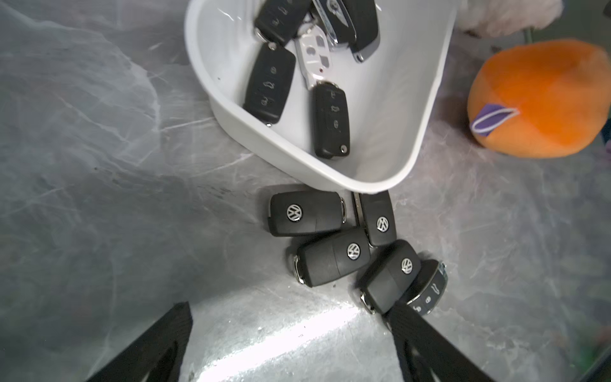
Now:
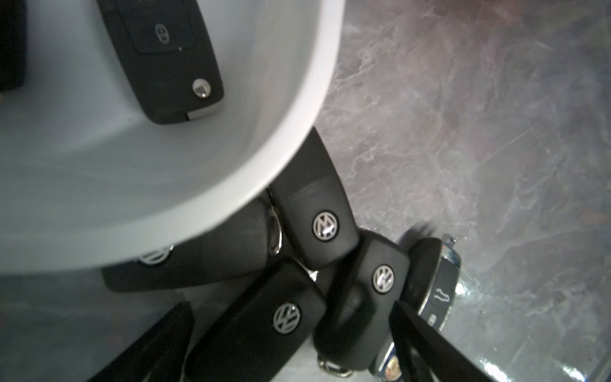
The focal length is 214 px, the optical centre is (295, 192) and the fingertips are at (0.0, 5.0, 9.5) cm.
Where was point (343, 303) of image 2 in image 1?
[382, 269]
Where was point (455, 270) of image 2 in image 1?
[444, 277]
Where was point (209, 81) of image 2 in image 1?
[347, 147]
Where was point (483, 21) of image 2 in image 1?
[470, 156]
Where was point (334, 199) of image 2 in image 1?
[389, 213]
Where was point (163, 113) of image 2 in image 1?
[326, 153]
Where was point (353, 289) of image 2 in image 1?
[389, 263]
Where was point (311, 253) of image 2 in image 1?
[373, 236]
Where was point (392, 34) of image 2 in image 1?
[424, 147]
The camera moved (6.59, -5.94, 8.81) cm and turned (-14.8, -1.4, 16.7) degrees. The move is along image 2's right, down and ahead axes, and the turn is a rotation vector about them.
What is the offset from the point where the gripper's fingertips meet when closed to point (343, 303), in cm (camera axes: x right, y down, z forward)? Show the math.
Same point in image 1: (382, 269)
Lens distortion: small
With the camera's turn undone = (382, 269) rotated by (14.8, 1.4, -16.7) degrees = (394, 184)
Parallax in y = 184 - 303 = -119 px
Pixels from centre = 184 - 192 = -8 px
Depth = (focal length * move down - pixels from centre * move ahead) / parallax = (214 * (-5.94) - (-8) * 8.81) / (-119) = (-1271.16 - (-70.48)) / (-119) = -1200.68 / (-119) = 10.1 cm
Right of the camera: about 2.3 cm
Down from the camera: about 4.9 cm
Offset = (right, down, depth) - fingertips = (2.3, 4.9, 10.1) - (0.0, 5.0, 9.5) = (2.3, -0.1, 0.6) cm
Between the fingers? maybe
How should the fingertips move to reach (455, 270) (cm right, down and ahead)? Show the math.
Same point in image 1: (444, 277)
Lens distortion: small
With the camera's turn undone = (444, 277) rotated by (14.8, 1.4, -16.7) degrees = (456, 175)
Parallax in y = 175 - 270 = -95 px
Pixels from centre = 175 - 192 = -17 px
Depth = (focal length * move down - pixels from centre * move ahead) / parallax = (214 * (-5.94) - (-17) * 8.81) / (-95) = (-1271.16 - (-149.77)) / (-95) = -1121.39 / (-95) = 11.8 cm
Right of the camera: about 8.9 cm
Down from the camera: about 4.1 cm
Offset = (right, down, depth) - fingertips = (8.9, 4.1, 11.8) - (0.0, 5.0, 9.5) = (8.9, -0.9, 2.3) cm
Between the fingers? no
